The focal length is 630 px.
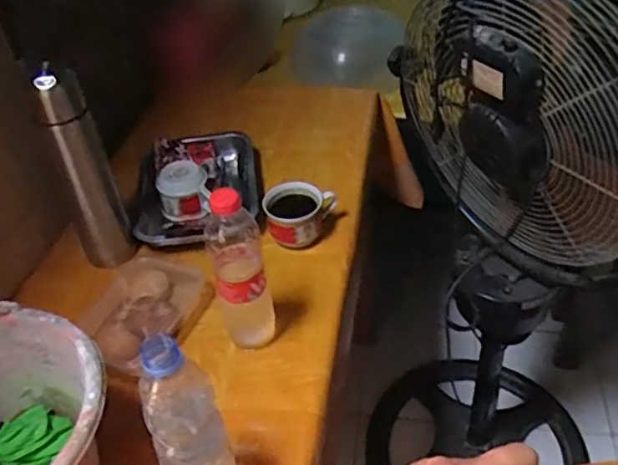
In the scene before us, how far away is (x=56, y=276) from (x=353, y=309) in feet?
2.779

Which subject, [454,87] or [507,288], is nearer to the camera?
[454,87]

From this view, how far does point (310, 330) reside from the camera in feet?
2.718

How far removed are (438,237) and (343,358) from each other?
414 millimetres

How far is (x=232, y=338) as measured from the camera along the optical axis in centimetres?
83.1

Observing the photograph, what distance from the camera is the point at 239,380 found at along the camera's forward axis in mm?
781

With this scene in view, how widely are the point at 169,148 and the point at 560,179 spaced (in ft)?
2.070

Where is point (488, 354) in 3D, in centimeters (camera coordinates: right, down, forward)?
(35.1, 23.8, 122.8)

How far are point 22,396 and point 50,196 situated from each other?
466 mm

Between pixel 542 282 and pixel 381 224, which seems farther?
pixel 381 224

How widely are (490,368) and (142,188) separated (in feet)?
2.509

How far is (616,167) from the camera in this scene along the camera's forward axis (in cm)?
73.6

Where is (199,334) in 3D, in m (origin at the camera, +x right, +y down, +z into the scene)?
(-0.147, 0.137, 0.840)

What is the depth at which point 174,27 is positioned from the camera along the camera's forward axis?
4.191 feet

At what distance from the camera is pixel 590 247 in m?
0.838

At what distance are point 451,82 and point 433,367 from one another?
87.2cm

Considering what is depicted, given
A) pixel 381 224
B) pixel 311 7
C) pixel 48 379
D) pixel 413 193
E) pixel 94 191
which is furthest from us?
pixel 311 7

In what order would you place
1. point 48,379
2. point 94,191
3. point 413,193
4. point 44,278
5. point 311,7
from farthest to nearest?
point 311,7 > point 413,193 > point 44,278 > point 94,191 > point 48,379

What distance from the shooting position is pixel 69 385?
72.1 cm

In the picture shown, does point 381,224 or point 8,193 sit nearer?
point 8,193

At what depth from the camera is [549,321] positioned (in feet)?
5.469

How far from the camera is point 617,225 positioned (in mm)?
793

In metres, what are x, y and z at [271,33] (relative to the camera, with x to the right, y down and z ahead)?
(-0.088, -0.471, 1.484)
